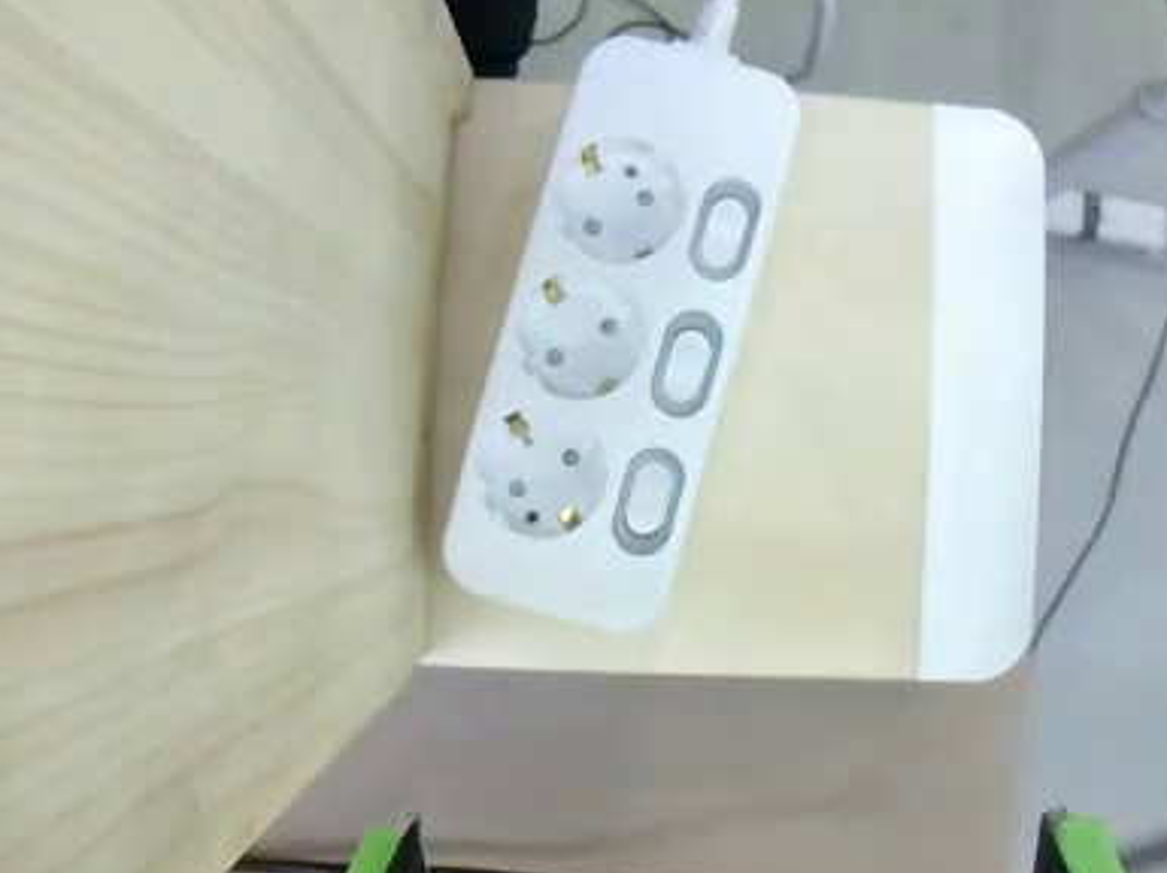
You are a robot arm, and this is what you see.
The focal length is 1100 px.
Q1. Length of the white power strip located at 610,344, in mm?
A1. 178 millimeters

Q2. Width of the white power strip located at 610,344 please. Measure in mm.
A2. 67 millimeters

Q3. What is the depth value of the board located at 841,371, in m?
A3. 0.361 meters

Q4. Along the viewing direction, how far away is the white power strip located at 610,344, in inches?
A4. 12.4 inches

